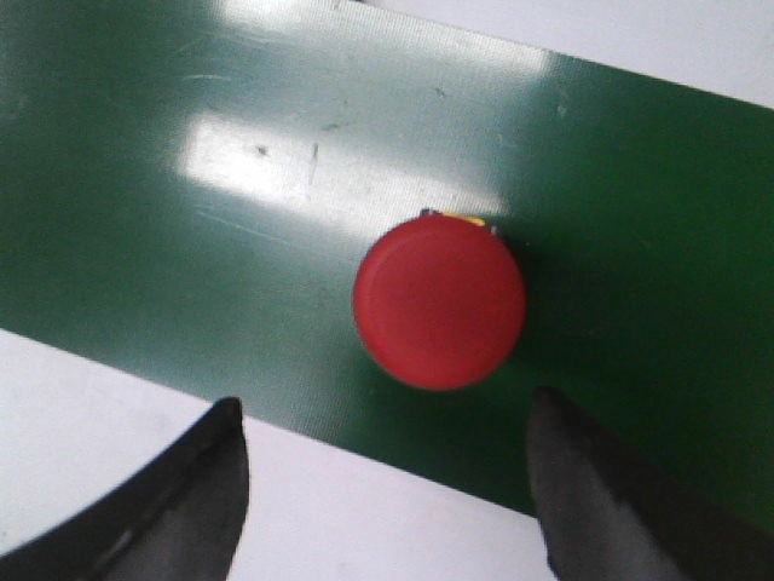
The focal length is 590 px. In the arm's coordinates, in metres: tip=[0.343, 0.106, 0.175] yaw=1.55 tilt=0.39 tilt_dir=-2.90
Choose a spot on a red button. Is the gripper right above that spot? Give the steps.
Red button: pixel (439, 299)
Going straight down, the gripper lands at: (423, 372)
Error right in the picture: about 0.008 m
Error up in the picture: about 0.026 m
Picture right, in the arm's axes = (cos(yaw), sin(yaw)) = (cos(1.55), sin(1.55)) = (0.021, 1.000)
Picture up, in the arm's axes = (-sin(yaw), cos(yaw)) = (-1.000, 0.021)
Move = error right * picture right + error up * picture up = 0.008 * (0.021, 1.000) + 0.026 * (-1.000, 0.021) = (-0.026, 0.009) m
Target = tip + move = (0.343, 0.106) + (-0.026, 0.009) = (0.317, 0.115) m
Length of the move = sqrt((-0.026)^2 + 0.009^2) = 0.028 m
Lined up (within 0.02 m)? 0.028 >= 0.02, so no
